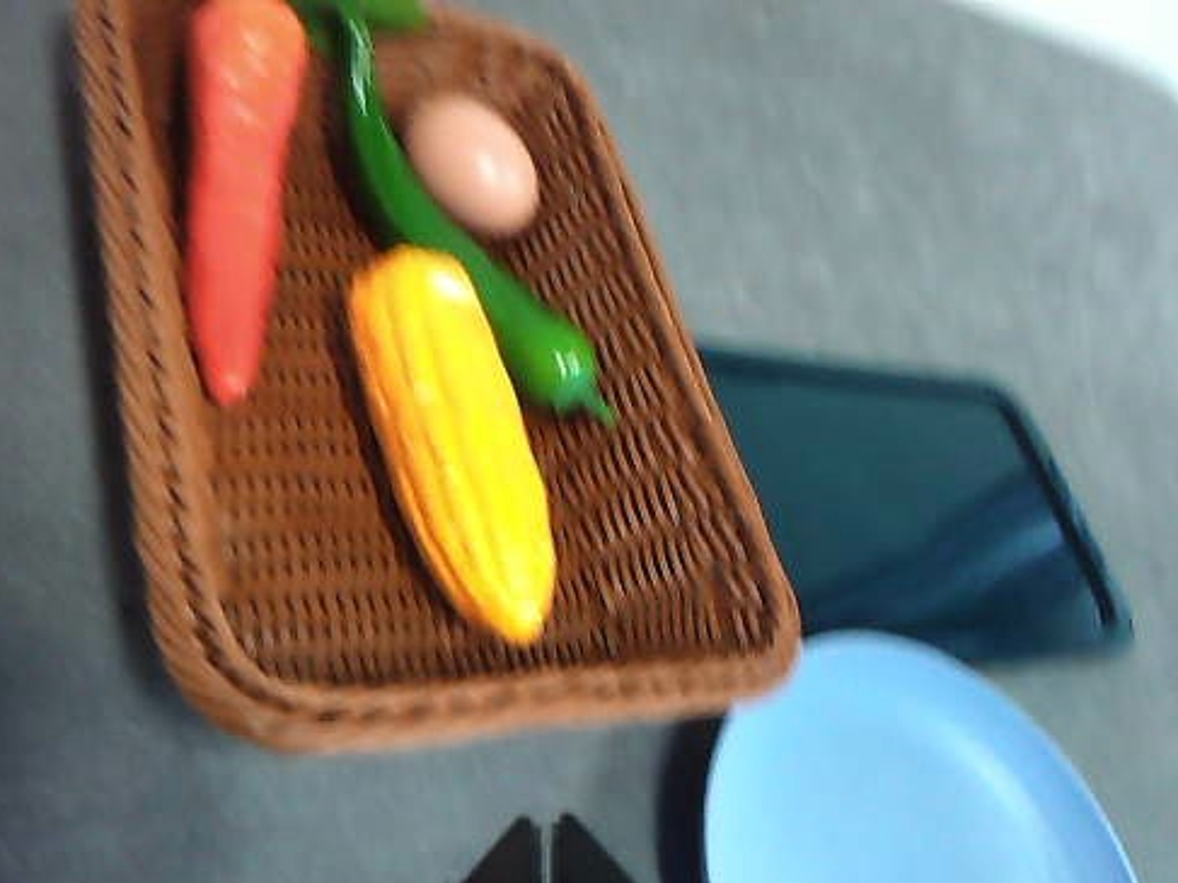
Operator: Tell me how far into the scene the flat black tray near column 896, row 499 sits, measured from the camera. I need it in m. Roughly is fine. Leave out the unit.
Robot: 0.51
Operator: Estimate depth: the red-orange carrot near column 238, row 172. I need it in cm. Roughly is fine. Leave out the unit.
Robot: 35
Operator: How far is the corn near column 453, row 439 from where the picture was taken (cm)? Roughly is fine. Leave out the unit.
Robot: 33
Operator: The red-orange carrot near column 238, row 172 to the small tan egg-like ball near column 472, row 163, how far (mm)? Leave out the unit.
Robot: 100
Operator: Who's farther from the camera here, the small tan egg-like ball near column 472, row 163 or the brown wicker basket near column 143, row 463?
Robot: small tan egg-like ball
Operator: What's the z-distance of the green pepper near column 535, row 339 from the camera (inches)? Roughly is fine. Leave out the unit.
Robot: 15
